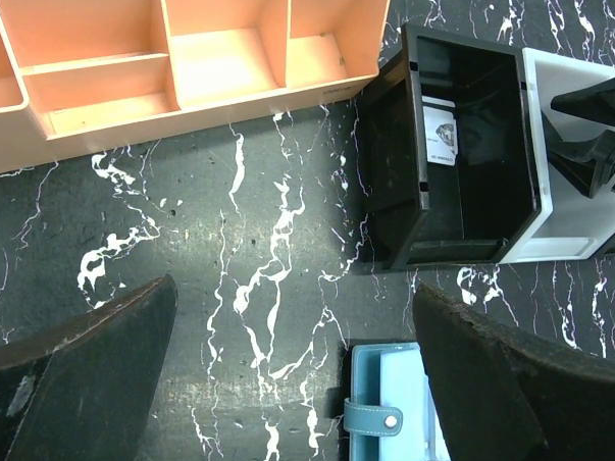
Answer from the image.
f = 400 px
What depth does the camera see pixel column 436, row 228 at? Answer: Around 375 mm.
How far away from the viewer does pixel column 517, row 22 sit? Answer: Somewhere near 460 mm.
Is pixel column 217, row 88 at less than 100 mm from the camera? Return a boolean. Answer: false
